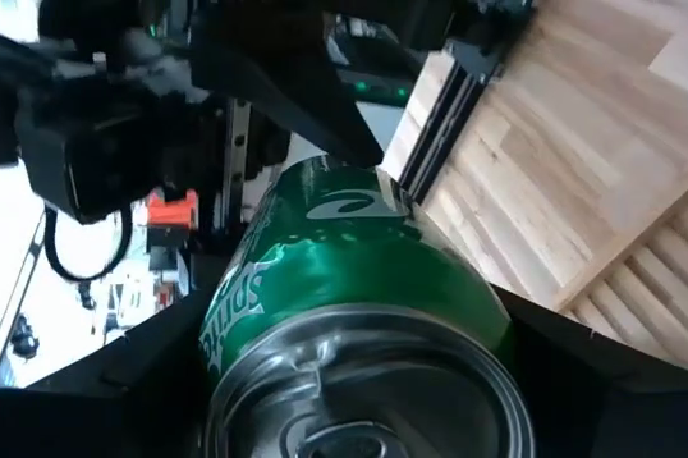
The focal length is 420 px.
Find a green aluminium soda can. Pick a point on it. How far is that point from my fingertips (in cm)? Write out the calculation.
Where the fingertips would meet: pixel (346, 303), depth ≈ 11.0 cm
Green aluminium soda can: pixel (358, 335), depth ≈ 6.9 cm
Ahead = object depth − fingertip depth = 6.9 − 11.0 = -4.1 cm
Right of the fingertips ≈ -0.2 cm
Down from the fingertips ≈ -0.2 cm
Total distance = √(ahead² + right² + down²) = √((-4.1)² + (-0.2)² + (-0.2)²) = 4.1 cm
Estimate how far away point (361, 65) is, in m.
1.807
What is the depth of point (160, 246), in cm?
454.9
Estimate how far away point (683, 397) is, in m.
0.050
